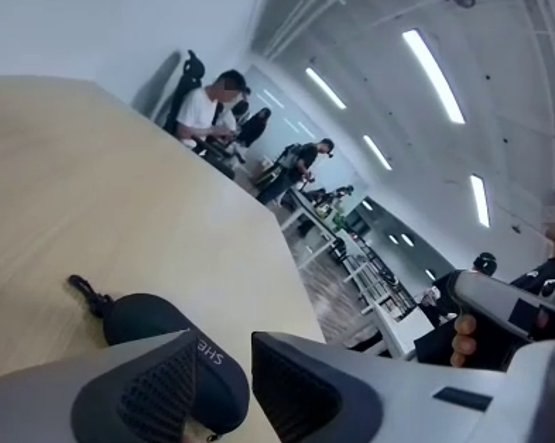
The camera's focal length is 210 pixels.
Query: Tell me which of the spot at (40, 140) and the case sits nearer to the lens. Tell me briefly. Not visible? Then just say "none".
Result: The case, I think.
